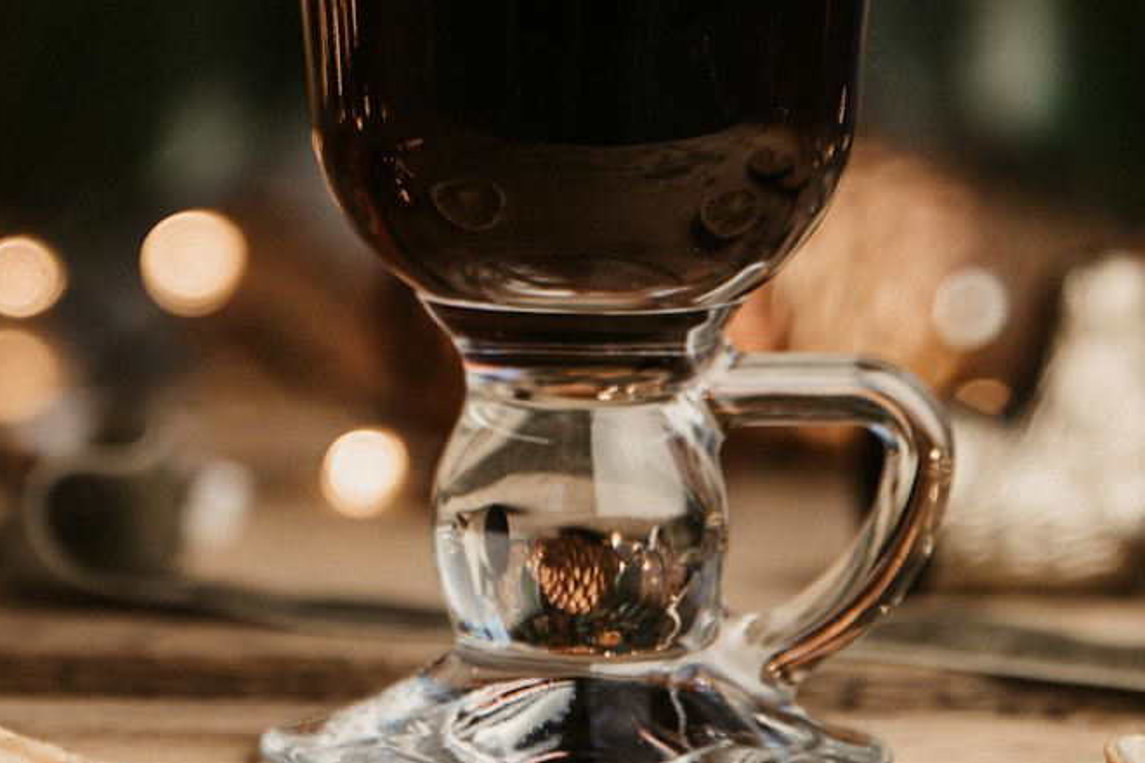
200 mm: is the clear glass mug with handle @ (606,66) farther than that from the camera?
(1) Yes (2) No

(1) Yes

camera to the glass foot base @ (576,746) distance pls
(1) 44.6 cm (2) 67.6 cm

(1) 44.6 cm

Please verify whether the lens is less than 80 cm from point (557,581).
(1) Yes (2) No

(1) Yes

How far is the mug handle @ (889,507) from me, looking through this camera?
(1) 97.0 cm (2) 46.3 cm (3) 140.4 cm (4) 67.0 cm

(2) 46.3 cm

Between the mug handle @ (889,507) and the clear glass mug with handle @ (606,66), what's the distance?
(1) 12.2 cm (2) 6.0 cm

(2) 6.0 cm

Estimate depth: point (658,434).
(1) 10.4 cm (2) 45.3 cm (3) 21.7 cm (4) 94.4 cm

(2) 45.3 cm

